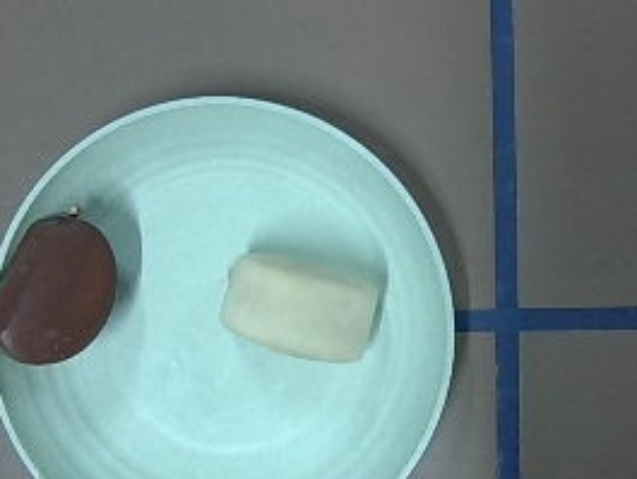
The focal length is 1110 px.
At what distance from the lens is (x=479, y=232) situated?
48.5 centimetres

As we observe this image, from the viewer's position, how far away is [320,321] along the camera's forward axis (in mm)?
473

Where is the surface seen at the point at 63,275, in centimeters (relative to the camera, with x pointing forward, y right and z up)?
(46.2, -10.4, -1.5)

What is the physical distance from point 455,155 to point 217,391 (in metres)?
0.148

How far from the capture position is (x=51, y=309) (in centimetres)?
46.0

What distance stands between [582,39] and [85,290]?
237mm

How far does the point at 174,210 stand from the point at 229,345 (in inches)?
2.54

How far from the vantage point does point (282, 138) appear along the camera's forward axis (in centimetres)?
48.0

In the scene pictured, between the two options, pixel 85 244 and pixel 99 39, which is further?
pixel 99 39

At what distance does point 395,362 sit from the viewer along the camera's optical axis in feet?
1.582

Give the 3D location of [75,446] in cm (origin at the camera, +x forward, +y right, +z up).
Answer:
(49.8, -10.7, -9.1)

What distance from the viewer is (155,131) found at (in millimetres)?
481

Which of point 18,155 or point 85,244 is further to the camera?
point 18,155

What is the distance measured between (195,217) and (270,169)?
4.0cm

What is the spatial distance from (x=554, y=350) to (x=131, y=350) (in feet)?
0.615

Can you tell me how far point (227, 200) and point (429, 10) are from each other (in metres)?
0.122

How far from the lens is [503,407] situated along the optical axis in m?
0.486

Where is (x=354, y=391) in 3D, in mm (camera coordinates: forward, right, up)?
(489, 16, -67)

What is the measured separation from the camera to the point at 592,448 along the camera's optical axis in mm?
482

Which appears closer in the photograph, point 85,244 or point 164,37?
point 85,244

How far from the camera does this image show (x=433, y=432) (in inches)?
18.27
